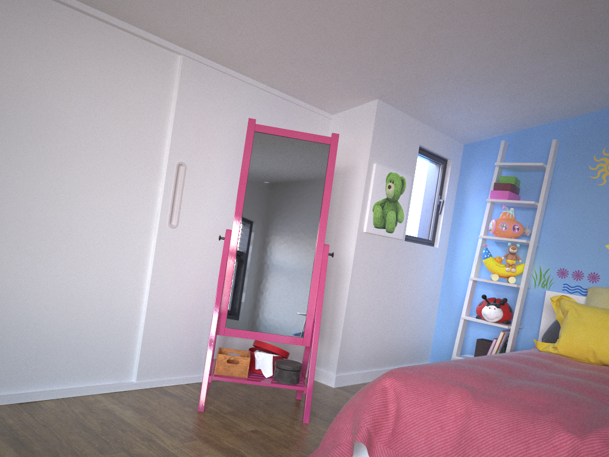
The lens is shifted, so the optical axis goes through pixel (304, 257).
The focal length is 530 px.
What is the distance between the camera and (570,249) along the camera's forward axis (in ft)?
11.8

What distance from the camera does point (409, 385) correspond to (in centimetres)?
201

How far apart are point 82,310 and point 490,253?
2.67 m

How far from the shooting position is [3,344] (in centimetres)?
225

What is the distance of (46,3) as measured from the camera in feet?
7.23

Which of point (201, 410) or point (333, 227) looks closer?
point (201, 410)

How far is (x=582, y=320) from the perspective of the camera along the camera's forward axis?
9.64ft

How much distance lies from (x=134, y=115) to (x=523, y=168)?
2.69 m

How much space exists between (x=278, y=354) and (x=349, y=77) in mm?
1621

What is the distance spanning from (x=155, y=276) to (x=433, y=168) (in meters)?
2.31

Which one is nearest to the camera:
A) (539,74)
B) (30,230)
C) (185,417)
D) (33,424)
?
(33,424)

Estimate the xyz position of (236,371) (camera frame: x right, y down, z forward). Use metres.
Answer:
(-0.34, 0.57, 2.63)

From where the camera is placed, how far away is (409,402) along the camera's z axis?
6.39 ft

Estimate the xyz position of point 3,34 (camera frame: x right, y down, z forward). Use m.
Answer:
(-1.20, -0.89, 2.10)

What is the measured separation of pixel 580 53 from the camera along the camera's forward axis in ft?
9.18

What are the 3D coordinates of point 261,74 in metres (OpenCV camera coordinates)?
(-0.24, -1.03, 2.95)

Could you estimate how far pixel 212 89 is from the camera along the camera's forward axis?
9.31 feet

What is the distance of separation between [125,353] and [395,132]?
2.17 meters

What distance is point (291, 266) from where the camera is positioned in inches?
109

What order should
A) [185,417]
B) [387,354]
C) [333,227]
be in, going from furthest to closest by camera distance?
1. [387,354]
2. [333,227]
3. [185,417]

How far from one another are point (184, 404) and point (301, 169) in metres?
1.34

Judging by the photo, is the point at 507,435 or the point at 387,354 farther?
the point at 387,354

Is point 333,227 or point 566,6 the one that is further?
point 333,227
